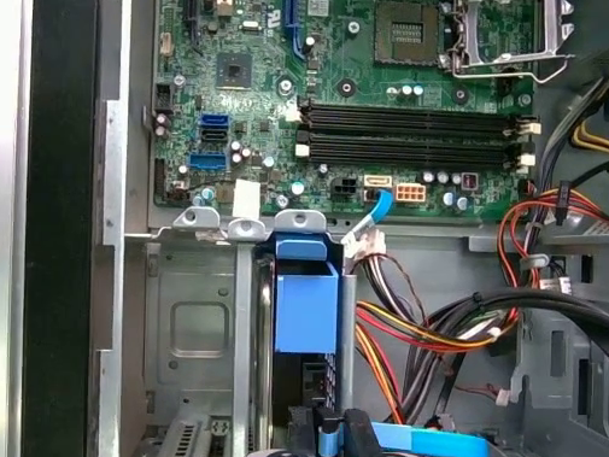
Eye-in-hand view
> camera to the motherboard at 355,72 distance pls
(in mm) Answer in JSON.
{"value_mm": 318}
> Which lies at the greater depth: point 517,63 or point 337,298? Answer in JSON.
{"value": "point 517,63"}
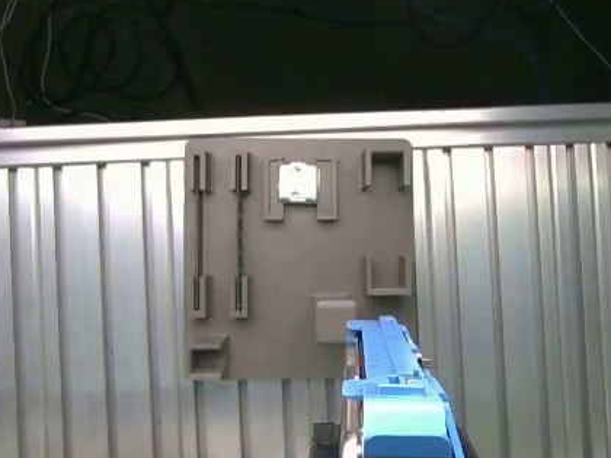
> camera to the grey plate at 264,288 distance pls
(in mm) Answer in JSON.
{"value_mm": 525}
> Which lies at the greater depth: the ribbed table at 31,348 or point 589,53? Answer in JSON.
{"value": "point 589,53"}
